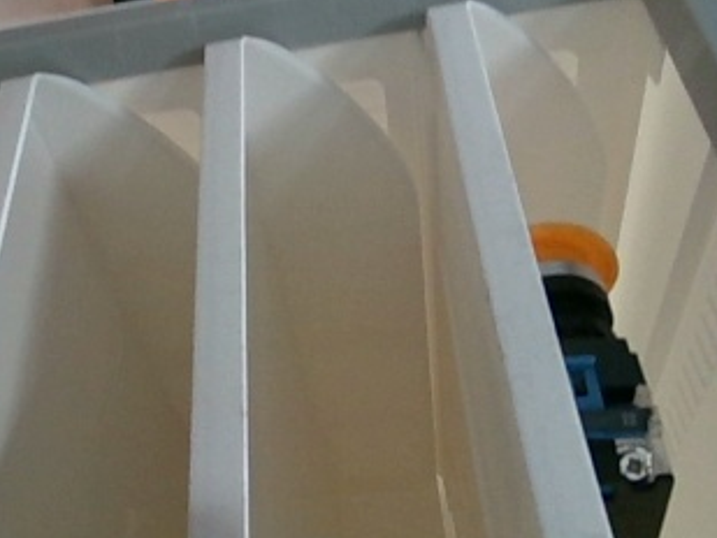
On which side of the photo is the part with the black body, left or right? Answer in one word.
Right
The point at (x=534, y=400) and the point at (x=346, y=5): which is further from the camera?
The point at (x=346, y=5).
Say the depth of the orange-capped switch at (x=606, y=381). I need it in inches.
8.5 in.
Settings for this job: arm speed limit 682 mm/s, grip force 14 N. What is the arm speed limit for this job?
The arm speed limit is 682 mm/s.
Tell me how far into the scene the point at (x=305, y=75) sits, measured from the camera. I need it in inches.
10.7 in.
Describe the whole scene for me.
The view looks into a pale plastic container split into compartments by upright dividers with curved top corners. A part with a rounded, brightly coloured cap and a dark body sits towards the right, while the other compartments look empty where they can be seen.
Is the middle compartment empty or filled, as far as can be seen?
The visible part of the middle compartment is empty.
Compute the depth of the point at (x=26, y=249) in camera coordinates. I need it in inches.
9.7 in.
